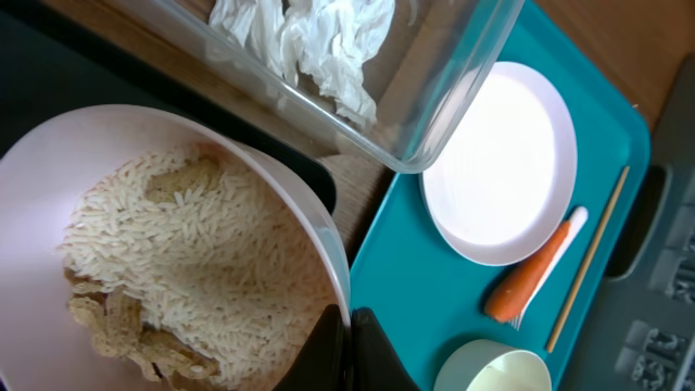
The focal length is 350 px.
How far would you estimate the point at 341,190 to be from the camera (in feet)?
0.95

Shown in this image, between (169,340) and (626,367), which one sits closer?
(169,340)

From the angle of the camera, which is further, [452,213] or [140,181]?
[452,213]

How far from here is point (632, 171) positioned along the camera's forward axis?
1.374 ft

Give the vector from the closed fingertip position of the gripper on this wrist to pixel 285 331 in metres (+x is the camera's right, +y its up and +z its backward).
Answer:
(-0.019, -0.009, -0.017)

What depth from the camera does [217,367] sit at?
111mm

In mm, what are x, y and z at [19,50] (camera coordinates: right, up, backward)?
(-188, 83, -200)

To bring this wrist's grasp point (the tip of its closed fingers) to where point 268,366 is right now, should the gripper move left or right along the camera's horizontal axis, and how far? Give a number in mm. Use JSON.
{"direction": "left", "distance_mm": 25}

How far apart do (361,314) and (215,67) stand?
218 mm

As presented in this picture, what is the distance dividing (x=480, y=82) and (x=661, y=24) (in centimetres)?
39.8

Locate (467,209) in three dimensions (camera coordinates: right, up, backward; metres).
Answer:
(0.111, -0.012, -0.332)

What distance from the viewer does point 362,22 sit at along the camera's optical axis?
26.3 centimetres

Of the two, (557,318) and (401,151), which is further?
(557,318)

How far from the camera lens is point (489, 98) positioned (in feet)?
1.07

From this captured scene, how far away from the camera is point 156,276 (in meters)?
0.11

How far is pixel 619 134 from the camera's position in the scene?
414 mm

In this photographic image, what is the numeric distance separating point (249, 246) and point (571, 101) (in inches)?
15.55

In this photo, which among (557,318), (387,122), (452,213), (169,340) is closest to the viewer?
(169,340)

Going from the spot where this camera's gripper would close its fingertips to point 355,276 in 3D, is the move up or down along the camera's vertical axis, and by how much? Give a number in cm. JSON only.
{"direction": "down", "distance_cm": 3.3}

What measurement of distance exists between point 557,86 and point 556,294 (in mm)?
231

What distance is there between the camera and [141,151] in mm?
110

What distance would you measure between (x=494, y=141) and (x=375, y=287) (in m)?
0.18

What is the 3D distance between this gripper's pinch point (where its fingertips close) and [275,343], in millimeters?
31

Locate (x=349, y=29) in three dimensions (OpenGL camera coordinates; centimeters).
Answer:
(0.0, 12.2, -25.8)

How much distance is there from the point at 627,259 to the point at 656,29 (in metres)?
0.28

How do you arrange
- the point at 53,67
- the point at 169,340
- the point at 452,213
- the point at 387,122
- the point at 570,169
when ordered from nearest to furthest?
the point at 169,340 < the point at 53,67 < the point at 387,122 < the point at 452,213 < the point at 570,169

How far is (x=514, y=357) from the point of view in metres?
0.35
